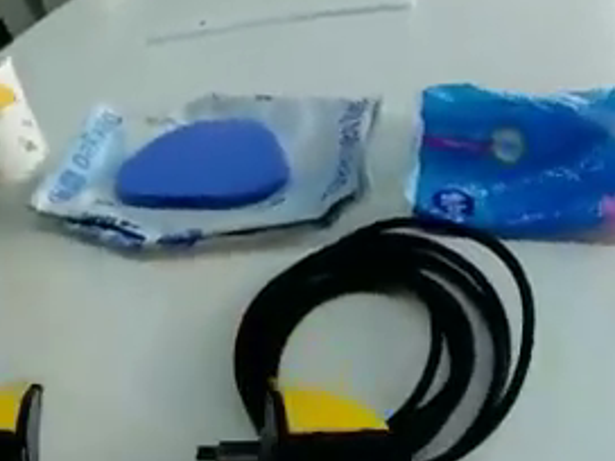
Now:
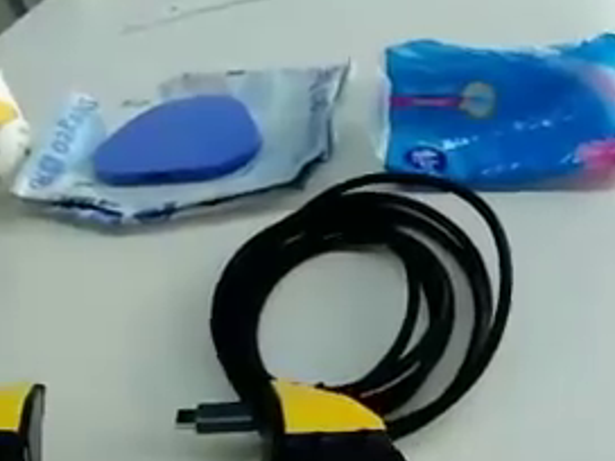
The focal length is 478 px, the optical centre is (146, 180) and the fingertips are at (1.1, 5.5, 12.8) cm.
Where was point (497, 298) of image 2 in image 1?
[518, 349]
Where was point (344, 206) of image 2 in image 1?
[373, 248]
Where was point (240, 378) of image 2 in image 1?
[259, 414]
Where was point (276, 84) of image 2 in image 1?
[305, 113]
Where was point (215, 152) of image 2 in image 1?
[241, 180]
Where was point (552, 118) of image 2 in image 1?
[579, 169]
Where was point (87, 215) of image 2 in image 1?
[108, 236]
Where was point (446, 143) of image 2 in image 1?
[475, 188]
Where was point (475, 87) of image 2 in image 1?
[506, 132]
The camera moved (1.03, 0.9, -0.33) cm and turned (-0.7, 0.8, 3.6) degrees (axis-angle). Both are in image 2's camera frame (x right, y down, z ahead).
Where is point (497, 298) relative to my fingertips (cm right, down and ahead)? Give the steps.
In image 1: (518, 349)
Lens distortion: too large to triangulate
Depth by eye ~ 13.1 cm
Right of the camera ~ 12.3 cm
Down from the camera ~ 4.2 cm
From the fingertips = (right, down, depth) - fingertips = (12.3, 4.2, 13.1) - (1.1, 5.5, 12.8) = (11.2, -1.3, 0.3) cm
Between the fingers? no
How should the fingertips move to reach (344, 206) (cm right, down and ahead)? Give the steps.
In image 1: (373, 248)
Lens distortion: too large to triangulate
Depth by eye ~ 18.9 cm
Right of the camera ~ 8.4 cm
Down from the camera ~ 1.1 cm
From the fingertips = (right, down, depth) - fingertips = (8.4, 1.1, 18.9) - (1.1, 5.5, 12.8) = (7.3, -4.4, 6.1) cm
Between the fingers? no
